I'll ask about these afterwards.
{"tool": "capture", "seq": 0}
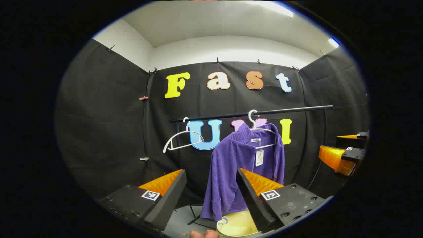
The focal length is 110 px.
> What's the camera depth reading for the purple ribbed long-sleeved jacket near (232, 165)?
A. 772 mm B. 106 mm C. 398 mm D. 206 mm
C
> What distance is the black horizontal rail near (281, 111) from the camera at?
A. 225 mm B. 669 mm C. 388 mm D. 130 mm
C
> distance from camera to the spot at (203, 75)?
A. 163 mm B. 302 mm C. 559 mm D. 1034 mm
D
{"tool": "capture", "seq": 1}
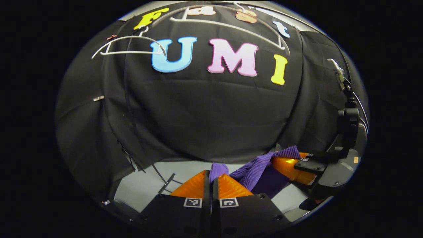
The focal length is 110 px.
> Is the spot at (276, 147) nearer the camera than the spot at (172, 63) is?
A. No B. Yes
A
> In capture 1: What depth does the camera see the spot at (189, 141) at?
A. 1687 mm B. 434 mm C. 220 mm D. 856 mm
D
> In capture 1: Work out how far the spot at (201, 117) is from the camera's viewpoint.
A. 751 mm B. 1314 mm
A
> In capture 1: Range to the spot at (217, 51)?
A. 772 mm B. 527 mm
B
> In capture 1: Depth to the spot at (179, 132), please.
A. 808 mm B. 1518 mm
A
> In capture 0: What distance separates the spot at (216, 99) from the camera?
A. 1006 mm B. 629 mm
A
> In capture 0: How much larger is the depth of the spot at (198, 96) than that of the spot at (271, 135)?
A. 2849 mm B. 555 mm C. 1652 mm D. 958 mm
B
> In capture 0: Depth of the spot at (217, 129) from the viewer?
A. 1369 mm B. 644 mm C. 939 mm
C
